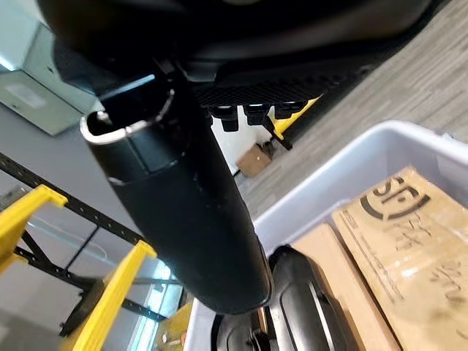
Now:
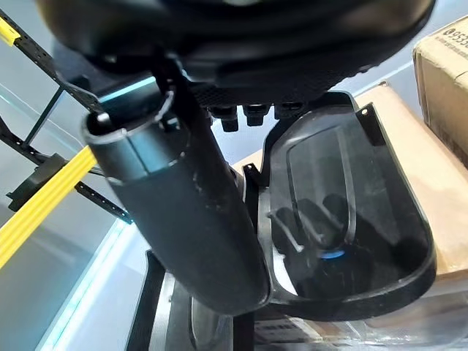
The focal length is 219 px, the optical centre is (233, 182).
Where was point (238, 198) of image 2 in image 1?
on the gripper
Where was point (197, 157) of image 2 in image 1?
on the gripper
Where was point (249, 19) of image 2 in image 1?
on the gripper
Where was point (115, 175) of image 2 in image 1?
on the gripper
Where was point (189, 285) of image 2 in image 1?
on the gripper
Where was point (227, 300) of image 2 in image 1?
on the gripper
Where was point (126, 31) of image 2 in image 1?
on the gripper
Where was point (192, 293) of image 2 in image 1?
on the gripper
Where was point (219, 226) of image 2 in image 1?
on the gripper
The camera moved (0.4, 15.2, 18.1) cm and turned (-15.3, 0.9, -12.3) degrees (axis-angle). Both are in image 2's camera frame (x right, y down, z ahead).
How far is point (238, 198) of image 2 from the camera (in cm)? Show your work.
In image 1: it moves with the camera, so can't triangulate
Depth by eye ≈ 7.4 cm
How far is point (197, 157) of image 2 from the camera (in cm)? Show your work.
In image 1: it moves with the camera, so can't triangulate
Depth by eye ≈ 5.9 cm
